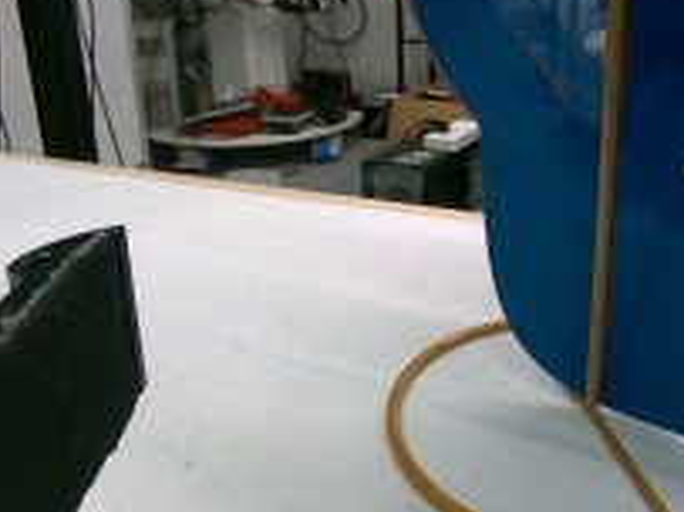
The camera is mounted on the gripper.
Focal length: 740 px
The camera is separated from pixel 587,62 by 25.6 centimetres.
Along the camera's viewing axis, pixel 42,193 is 59.9 centimetres out.
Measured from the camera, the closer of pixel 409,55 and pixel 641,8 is pixel 641,8.
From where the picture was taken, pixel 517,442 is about 26.9 centimetres away.
